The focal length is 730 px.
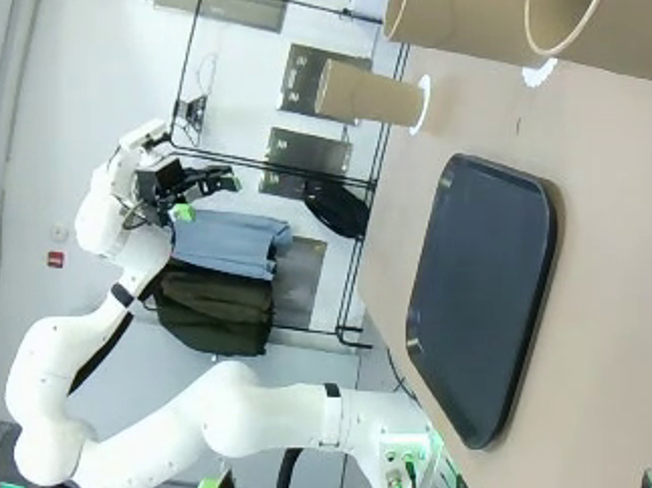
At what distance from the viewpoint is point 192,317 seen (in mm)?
4206

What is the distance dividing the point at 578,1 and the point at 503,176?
0.381m

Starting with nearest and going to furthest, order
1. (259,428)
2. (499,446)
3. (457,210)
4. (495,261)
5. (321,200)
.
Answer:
(499,446) < (495,261) < (457,210) < (259,428) < (321,200)

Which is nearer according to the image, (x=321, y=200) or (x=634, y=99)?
(x=634, y=99)

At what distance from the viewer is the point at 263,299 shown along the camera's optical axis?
4296mm

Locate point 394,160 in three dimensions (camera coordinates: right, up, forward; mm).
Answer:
(115, 142, 1232)

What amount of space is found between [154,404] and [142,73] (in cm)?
210.1

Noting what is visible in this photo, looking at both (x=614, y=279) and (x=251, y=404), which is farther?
(x=251, y=404)

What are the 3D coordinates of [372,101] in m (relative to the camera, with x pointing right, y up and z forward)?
(0.067, 0.215, 1.092)

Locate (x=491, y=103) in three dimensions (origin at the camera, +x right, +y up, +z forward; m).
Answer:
(0.188, 0.163, 0.818)

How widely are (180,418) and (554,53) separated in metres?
0.967

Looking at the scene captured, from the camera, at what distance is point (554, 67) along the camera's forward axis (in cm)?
66.8

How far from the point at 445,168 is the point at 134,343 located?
3968 millimetres

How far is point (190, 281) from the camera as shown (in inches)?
167.07

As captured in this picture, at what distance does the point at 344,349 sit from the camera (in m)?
4.744

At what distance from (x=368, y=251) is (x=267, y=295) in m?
3.094

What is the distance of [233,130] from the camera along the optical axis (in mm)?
4452

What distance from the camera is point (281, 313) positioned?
4.732m

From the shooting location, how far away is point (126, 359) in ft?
14.987

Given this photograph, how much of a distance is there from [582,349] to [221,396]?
0.723 meters

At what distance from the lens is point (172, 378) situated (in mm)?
4606

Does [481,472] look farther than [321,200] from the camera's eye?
No

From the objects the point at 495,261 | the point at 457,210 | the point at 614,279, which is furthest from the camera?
the point at 457,210
